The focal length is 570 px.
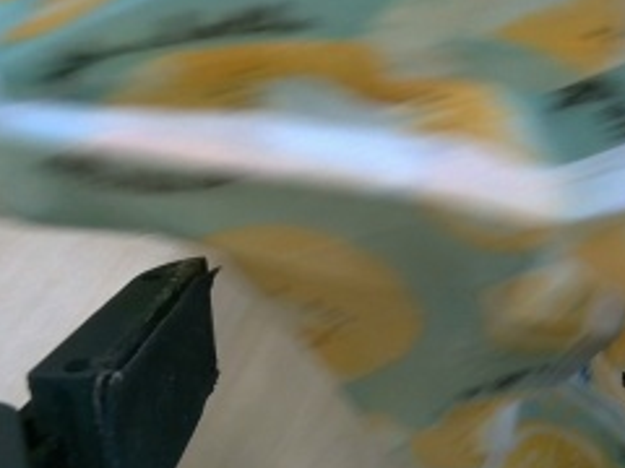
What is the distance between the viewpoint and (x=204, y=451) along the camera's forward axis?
0.527ft

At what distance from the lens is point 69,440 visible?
70mm

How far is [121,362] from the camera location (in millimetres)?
72

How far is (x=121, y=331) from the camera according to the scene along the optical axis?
78 mm

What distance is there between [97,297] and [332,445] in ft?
0.275

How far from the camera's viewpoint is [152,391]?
0.080m

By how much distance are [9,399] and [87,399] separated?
0.345 feet

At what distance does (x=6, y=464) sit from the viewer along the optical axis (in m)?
0.060

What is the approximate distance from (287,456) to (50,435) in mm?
107

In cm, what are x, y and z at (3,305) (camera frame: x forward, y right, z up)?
(16.9, -8.6, -2.0)

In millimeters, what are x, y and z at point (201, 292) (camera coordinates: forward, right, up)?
(97, -18, -10)

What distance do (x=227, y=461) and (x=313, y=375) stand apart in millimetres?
37

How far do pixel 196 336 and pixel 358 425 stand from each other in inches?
3.83

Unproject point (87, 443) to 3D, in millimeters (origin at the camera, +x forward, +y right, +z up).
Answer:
(70, -26, -25)

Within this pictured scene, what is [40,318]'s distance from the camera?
0.170m

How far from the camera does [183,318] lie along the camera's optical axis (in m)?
0.090

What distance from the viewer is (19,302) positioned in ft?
0.560
